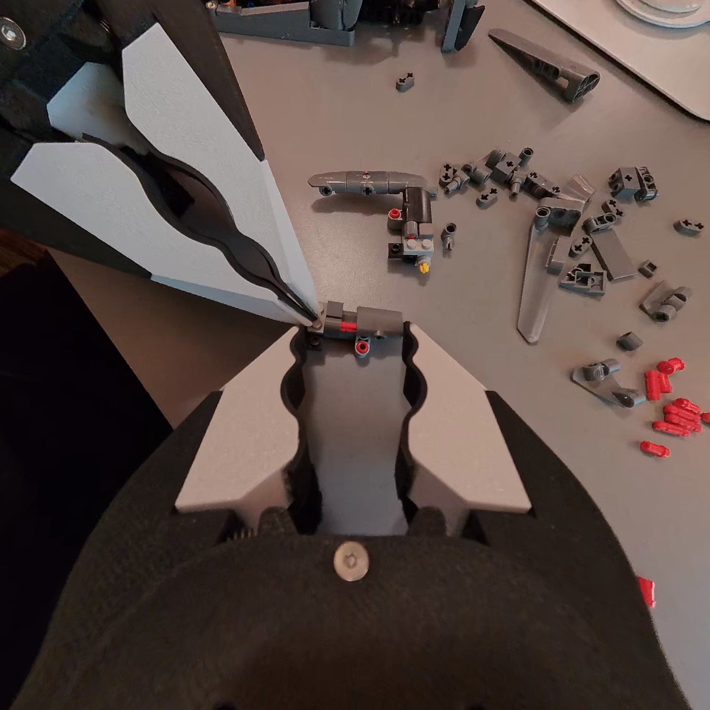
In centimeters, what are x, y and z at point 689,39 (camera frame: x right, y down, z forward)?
(25.3, -23.9, 22.5)

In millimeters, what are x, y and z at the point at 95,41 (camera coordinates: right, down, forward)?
(-71, -86, 82)

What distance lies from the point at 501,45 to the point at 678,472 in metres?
0.302

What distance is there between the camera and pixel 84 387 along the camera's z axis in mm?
162

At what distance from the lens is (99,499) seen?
15.0cm

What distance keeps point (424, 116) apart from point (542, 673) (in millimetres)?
263

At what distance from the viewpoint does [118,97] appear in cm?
10.0

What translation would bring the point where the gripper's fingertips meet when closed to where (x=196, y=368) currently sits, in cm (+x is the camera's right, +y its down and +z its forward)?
(-8.2, 2.2, 0.1)

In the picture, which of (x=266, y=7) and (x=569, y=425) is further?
(x=266, y=7)

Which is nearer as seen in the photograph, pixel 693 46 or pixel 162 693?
pixel 162 693

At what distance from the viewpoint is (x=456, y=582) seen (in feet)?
0.154

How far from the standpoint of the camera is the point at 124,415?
17.4cm

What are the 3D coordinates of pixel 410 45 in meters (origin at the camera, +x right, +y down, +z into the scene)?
(0.041, -0.228, 0.220)

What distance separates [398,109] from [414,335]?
0.180 metres

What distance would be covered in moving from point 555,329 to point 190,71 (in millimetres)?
192

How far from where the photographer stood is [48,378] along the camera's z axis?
0.164 metres

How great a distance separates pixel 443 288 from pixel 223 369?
0.421ft

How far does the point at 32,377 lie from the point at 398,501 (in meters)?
0.208

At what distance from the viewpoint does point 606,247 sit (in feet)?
0.579

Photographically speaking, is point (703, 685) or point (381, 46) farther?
point (381, 46)

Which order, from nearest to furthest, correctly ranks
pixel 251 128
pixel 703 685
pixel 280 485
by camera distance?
pixel 280 485, pixel 251 128, pixel 703 685

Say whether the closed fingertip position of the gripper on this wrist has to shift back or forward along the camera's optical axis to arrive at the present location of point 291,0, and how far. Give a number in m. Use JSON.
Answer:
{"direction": "forward", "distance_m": 0.061}

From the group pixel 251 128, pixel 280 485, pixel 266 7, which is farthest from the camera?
pixel 266 7

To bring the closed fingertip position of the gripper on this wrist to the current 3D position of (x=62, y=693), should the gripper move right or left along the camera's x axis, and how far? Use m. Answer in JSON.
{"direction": "left", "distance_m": 0.039}

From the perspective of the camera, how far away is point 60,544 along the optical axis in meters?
0.140

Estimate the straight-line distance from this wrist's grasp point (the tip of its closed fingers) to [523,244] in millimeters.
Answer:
116

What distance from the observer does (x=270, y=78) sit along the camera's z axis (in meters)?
0.207
